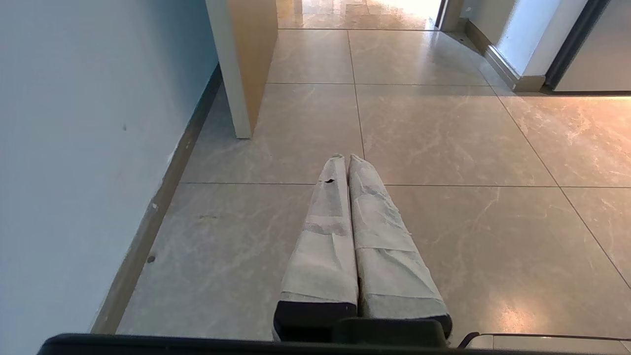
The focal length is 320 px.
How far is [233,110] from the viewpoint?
42.80 inches

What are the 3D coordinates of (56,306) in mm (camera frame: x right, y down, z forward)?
(-463, 223, 574)

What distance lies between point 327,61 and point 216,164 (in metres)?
0.85

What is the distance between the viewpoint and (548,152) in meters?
1.14

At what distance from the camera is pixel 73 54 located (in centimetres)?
60.3

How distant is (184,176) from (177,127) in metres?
0.16

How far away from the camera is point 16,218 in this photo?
0.49 meters

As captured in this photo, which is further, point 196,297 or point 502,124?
point 502,124

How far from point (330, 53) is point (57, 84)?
4.361 ft

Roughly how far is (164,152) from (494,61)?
1567 millimetres

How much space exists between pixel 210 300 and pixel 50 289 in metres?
0.31

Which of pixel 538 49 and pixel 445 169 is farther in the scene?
pixel 538 49

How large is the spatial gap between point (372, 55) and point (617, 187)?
1.15 meters

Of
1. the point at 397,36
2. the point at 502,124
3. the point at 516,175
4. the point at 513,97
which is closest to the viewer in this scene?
the point at 516,175

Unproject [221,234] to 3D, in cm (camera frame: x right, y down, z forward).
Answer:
(-26.2, 14.5, 89.9)

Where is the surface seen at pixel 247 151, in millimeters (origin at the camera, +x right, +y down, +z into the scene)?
(-240, -113, 1142)

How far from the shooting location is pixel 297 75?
1516mm

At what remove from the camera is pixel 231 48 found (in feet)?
3.06

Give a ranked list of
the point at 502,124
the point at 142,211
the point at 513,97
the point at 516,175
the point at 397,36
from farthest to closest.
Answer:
the point at 397,36 → the point at 513,97 → the point at 502,124 → the point at 516,175 → the point at 142,211

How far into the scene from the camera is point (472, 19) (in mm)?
1801

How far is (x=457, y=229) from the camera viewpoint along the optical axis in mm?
912

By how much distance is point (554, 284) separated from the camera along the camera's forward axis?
798 millimetres

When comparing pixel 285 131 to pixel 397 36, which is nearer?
pixel 285 131
